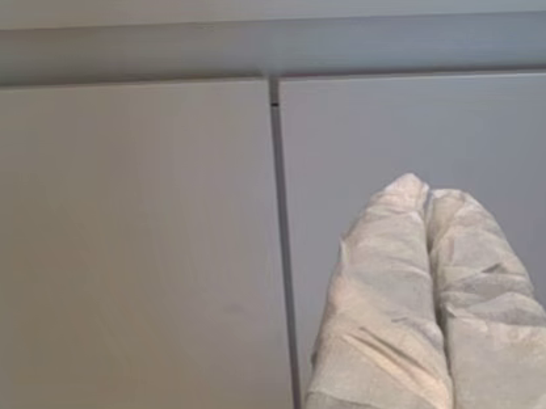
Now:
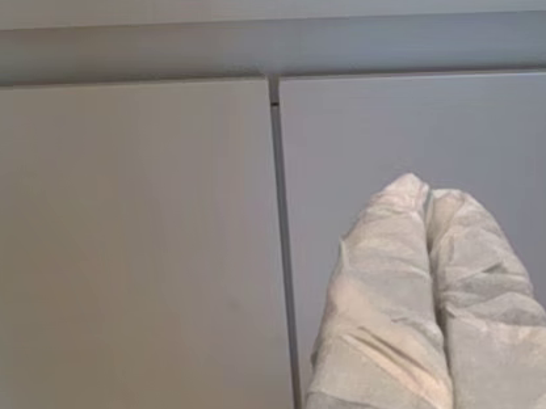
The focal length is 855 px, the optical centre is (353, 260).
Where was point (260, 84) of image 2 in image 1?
[260, 85]
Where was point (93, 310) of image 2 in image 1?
[93, 310]
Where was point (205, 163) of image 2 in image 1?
[205, 163]
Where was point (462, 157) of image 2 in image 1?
[463, 158]
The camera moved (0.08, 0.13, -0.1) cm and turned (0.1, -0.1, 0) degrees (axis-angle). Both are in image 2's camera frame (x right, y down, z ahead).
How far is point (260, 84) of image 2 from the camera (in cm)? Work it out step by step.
Match in image 1: (260, 85)
Lens distortion: small
With the camera's turn undone = (260, 85) rotated by (-0.1, 0.1, 0) degrees = (262, 87)
Shift in y = 87 - 84 = 3 px, too small to triangulate
Depth ≈ 38.1 cm
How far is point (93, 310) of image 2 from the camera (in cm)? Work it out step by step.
Match in image 1: (93, 310)
Lens distortion: small
With the camera's turn undone = (93, 310) rotated by (-0.1, 0.1, 0) degrees = (95, 311)
Shift in x = 95 - 93 = 2 px, too small to triangulate
Depth ≈ 46.0 cm
